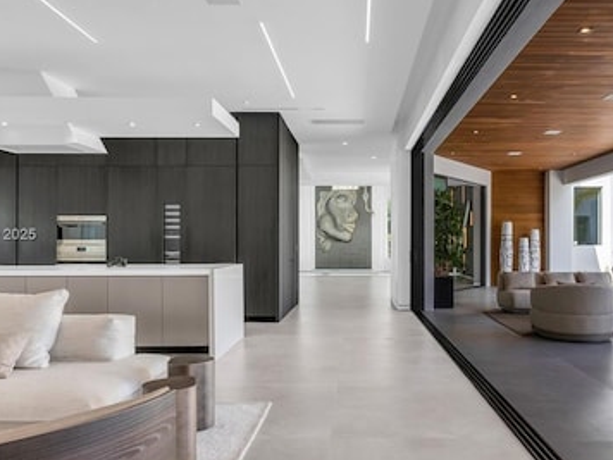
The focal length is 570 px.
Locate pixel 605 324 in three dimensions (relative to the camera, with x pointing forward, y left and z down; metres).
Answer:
(6.39, -3.54, 1.12)

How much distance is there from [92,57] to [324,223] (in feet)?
44.9

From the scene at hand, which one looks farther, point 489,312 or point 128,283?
point 489,312

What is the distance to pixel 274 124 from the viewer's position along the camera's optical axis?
28.2 feet

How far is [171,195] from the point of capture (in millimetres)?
8635

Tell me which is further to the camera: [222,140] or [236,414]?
[222,140]

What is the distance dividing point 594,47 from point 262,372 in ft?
13.9

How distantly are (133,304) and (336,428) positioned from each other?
293cm

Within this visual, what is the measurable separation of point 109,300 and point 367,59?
11.7 ft

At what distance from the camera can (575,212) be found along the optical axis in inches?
579

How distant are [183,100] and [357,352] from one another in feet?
10.3

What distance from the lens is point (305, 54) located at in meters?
5.81

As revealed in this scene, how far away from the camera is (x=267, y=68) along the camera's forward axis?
6.29 meters

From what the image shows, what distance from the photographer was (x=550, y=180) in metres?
13.6

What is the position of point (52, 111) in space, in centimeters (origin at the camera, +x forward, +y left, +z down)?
(569, 237, -112)

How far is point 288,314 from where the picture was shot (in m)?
9.16

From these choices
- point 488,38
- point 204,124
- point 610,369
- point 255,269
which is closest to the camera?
point 488,38

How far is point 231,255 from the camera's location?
858 cm

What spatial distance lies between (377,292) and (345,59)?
764 cm

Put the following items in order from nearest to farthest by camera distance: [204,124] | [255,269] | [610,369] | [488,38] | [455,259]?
[488,38] < [610,369] < [204,124] < [255,269] < [455,259]

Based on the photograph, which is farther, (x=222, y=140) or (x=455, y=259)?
(x=455, y=259)

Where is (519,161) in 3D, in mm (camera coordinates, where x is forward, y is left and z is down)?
(12232, -4741, -1533)

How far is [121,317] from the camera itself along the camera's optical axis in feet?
13.1
